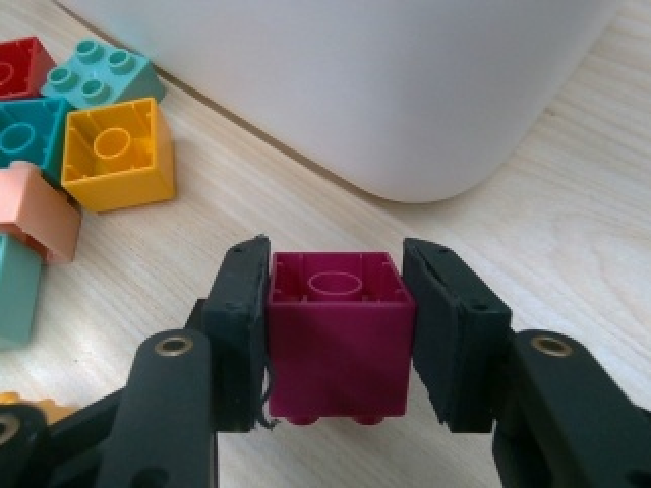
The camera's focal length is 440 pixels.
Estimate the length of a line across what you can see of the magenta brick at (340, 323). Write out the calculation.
Actual span ~ 3.8 cm
Edges: (340, 253), (340, 415)
Span in the image = 415 - 253 = 162 px
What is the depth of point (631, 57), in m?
0.178
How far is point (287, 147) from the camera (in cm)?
17.0
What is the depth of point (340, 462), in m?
0.123
